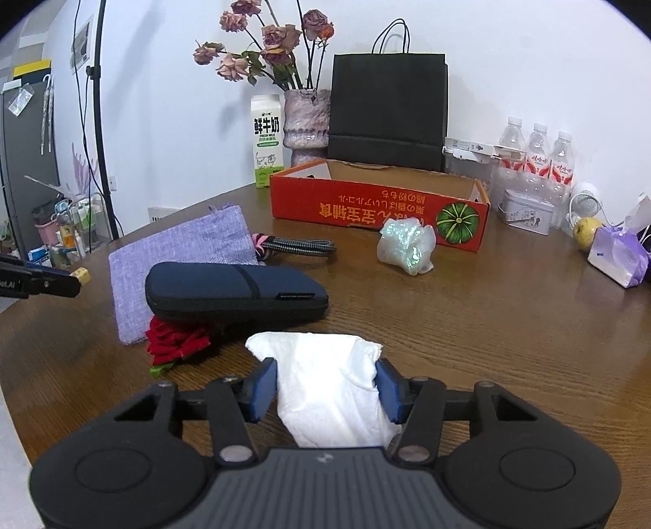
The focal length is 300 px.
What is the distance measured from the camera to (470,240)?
0.371 metres

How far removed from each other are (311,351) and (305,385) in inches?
0.71

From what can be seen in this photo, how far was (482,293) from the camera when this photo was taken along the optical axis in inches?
11.35

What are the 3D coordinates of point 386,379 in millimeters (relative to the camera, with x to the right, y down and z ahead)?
(24, 33, 112)

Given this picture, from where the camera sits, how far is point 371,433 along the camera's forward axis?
11.1 centimetres

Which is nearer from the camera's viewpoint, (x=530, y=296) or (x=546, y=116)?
(x=530, y=296)

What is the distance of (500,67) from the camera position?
443 millimetres

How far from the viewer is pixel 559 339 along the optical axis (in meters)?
0.221

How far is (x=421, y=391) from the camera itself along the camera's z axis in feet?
0.281

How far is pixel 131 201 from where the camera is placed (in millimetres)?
1263

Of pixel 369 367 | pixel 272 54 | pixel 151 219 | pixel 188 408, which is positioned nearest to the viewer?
pixel 188 408

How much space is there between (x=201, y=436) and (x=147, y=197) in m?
1.393

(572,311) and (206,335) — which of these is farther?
(572,311)

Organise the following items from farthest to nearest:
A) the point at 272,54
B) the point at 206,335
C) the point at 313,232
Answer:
the point at 272,54, the point at 313,232, the point at 206,335

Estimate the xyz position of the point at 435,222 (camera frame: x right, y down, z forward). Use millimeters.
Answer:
(146, -94, 380)

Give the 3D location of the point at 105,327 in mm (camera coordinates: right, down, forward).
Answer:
(-212, 33, 234)

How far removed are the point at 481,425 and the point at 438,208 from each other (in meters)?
0.352

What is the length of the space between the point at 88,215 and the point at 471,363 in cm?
184.9

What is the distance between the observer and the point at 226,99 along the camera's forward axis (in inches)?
30.96

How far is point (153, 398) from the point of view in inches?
3.01

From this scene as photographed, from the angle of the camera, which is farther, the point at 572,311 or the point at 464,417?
the point at 572,311

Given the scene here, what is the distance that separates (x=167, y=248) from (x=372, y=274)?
0.682 ft

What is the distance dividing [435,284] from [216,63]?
3.205 ft
